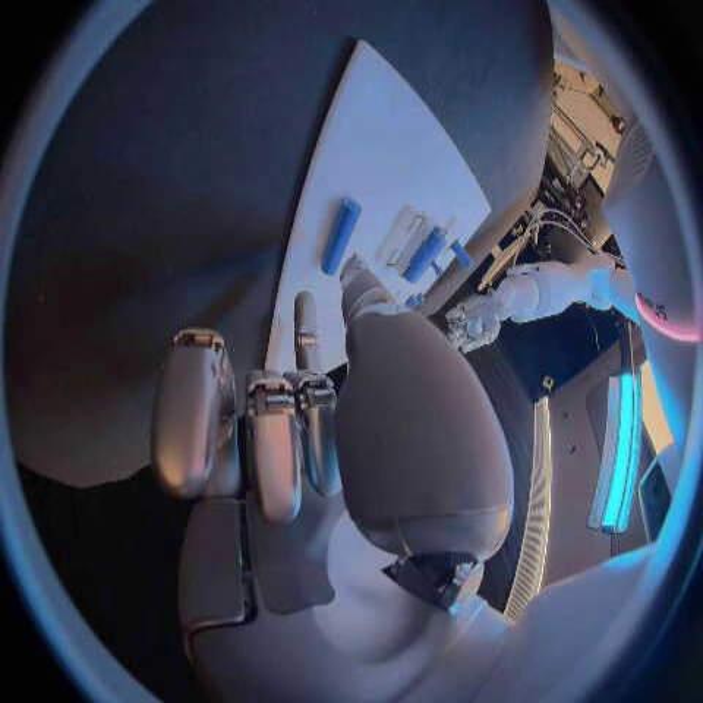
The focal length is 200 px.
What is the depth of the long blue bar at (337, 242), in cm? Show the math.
True size ~ 4.9 cm
Opposite edges: (327, 272), (353, 199)
Size in the image = sqrt((353 - 327)**2 + (272 - 199)**2) = 77 px
Distance from the camera = focal length * true size / size in the image = 200 * 4.9 / 77 = 12.7 cm
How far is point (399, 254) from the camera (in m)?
0.201
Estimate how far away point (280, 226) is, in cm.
11.4
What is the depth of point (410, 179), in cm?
14.0
